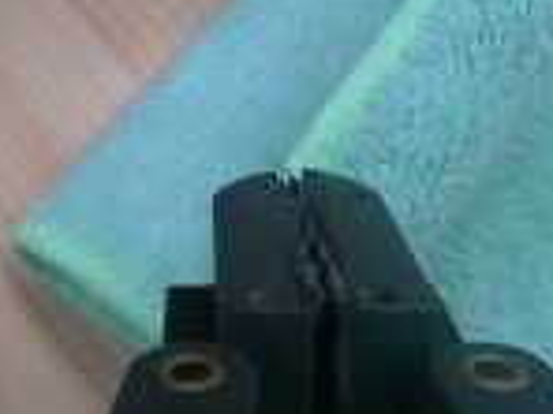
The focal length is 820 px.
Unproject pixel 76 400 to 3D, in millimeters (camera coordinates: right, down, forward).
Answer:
(-40, 39, 160)

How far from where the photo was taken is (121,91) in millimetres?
194

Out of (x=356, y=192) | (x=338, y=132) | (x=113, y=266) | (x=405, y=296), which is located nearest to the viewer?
(x=405, y=296)

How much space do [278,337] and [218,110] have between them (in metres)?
0.117

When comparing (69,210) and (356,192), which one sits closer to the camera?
(356,192)

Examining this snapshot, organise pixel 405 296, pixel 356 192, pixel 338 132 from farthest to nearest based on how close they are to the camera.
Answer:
1. pixel 338 132
2. pixel 356 192
3. pixel 405 296

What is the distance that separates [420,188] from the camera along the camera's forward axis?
0.535 feet

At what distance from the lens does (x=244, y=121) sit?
0.188 meters

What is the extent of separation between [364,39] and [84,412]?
4.26 inches

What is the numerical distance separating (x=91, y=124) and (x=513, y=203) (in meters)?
0.098

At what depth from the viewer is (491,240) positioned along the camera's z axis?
0.588ft

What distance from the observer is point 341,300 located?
8.1cm

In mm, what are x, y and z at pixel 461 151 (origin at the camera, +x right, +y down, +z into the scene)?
(38, -12, 171)

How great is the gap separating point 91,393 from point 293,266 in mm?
88

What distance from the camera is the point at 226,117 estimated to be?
188 millimetres

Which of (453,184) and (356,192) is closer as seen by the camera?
(356,192)

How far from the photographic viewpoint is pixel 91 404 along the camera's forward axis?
0.160 m

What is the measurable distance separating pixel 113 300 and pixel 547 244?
0.093m

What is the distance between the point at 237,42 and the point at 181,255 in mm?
59

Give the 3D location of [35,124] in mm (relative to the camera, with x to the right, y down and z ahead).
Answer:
(-57, -20, 189)

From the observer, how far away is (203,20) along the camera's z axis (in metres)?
0.204

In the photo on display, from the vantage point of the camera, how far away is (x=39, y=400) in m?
0.160
